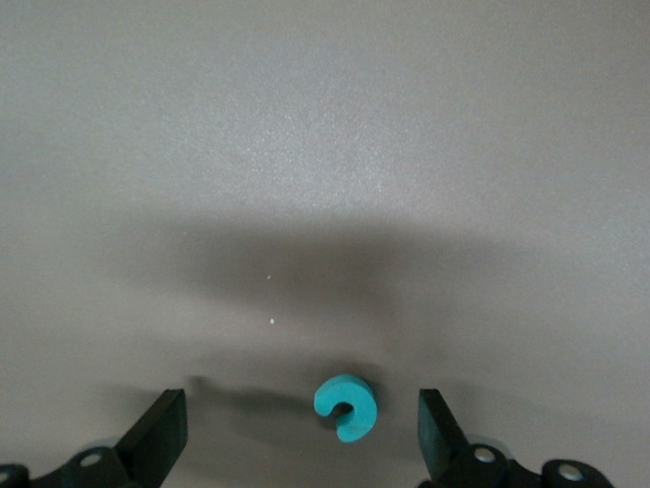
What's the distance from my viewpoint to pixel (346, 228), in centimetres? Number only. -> 15
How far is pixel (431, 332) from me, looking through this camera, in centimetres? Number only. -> 16
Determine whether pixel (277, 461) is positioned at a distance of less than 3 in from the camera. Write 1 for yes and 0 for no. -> 0
